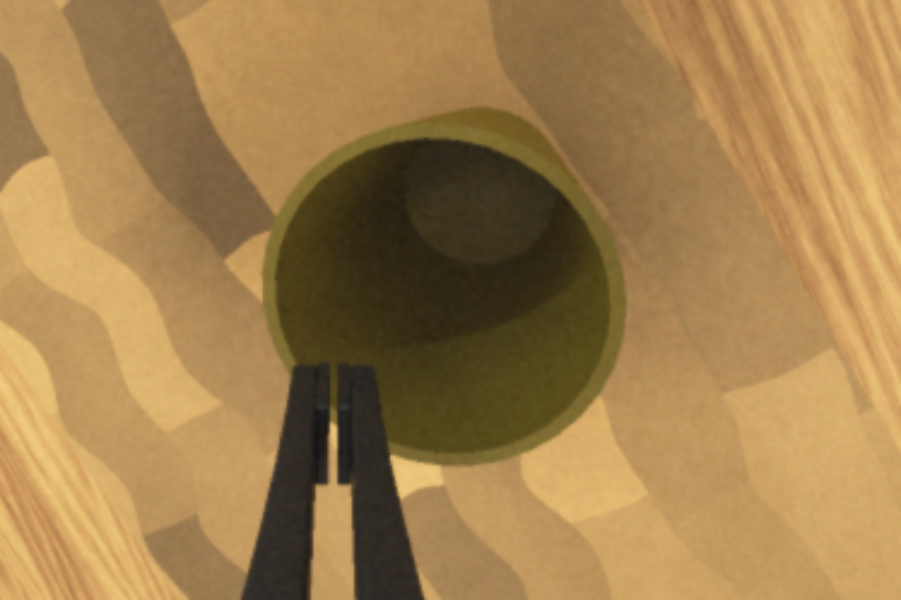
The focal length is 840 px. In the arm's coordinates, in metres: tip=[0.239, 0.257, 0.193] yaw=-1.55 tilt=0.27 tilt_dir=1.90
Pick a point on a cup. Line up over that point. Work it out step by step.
Cup: pixel (451, 285)
Going straight down, the gripper lands at: (434, 213)
Gap right in the image ~ 0.008 m
Gap up in the image ~ -0.017 m
Image right, in the arm's axes = (cos(yaw), sin(yaw)) = (cos(-1.55), sin(-1.55)) = (0.021, -1.000)
Image up, in the arm's axes = (-sin(yaw), cos(yaw)) = (1.000, 0.021)
Move = gap right * image right + gap up * image up = 0.008 * (0.021, -1.000) + (-0.017) * (1.000, 0.021) = (-0.017, -0.008) m
Goal = tip + move = (0.239, 0.257) + (-0.017, -0.008) = (0.222, 0.249) m
Length of the move = sqrt((-0.017)**2 + (-0.008)**2) = 0.019 m
Already lined up (within 0.02 m)? 0.019 < 0.02, so yes
